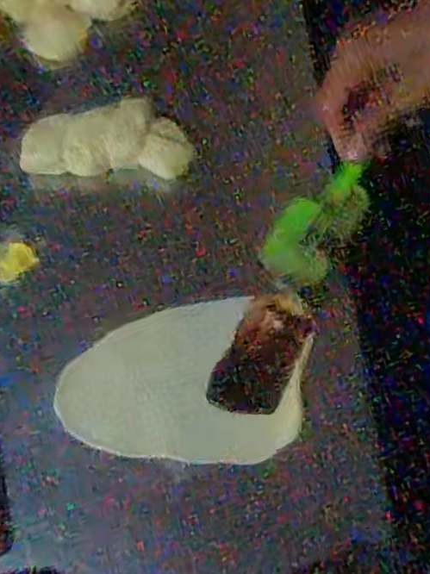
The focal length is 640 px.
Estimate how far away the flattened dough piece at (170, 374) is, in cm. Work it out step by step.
Opposite edges: (56, 381), (301, 379)
Real size ≈ 17.4 cm
Apparent size = √((301 - 56)² + (381 - 379)²) = 245 px
Distance from the camera = focal length · real size / apparent size = 640 · 17.4 / 245 = 45.5 cm
